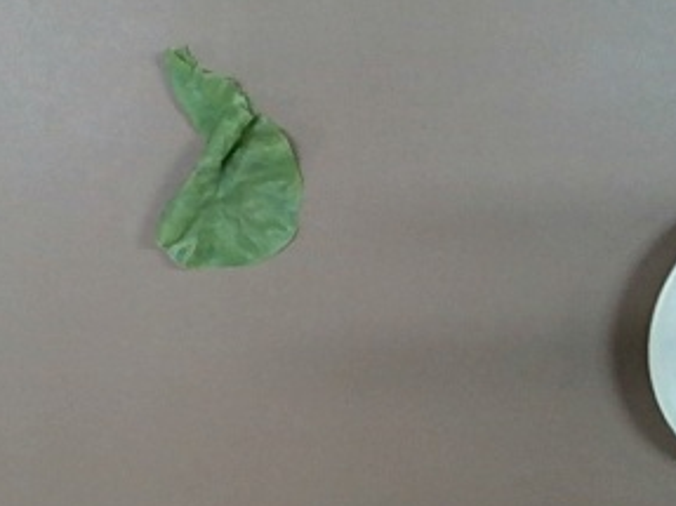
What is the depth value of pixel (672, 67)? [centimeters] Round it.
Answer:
About 62 cm.
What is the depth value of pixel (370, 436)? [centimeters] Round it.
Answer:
About 63 cm.
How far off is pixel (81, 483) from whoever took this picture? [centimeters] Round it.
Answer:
About 62 cm.
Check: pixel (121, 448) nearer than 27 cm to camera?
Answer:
No.
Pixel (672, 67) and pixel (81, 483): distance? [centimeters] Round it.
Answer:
About 48 cm.
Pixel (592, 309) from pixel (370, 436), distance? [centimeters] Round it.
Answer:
About 17 cm.
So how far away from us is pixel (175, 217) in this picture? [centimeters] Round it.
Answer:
About 59 cm.
